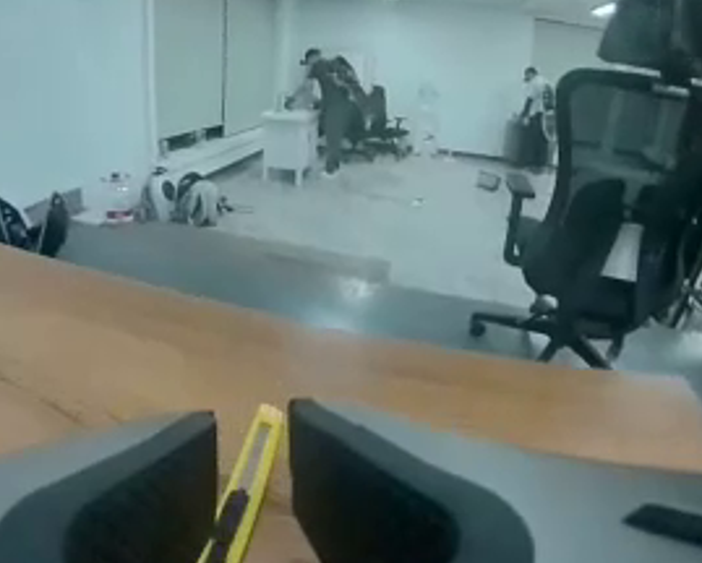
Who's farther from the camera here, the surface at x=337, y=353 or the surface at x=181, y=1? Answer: The surface at x=181, y=1 sits farther back.
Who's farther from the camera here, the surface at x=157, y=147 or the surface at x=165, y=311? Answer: The surface at x=157, y=147 sits farther back.
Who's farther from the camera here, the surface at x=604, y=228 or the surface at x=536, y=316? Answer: The surface at x=536, y=316 sits farther back.
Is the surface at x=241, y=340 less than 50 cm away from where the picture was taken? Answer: Yes
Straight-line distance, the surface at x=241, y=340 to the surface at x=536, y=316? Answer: 155.3 cm
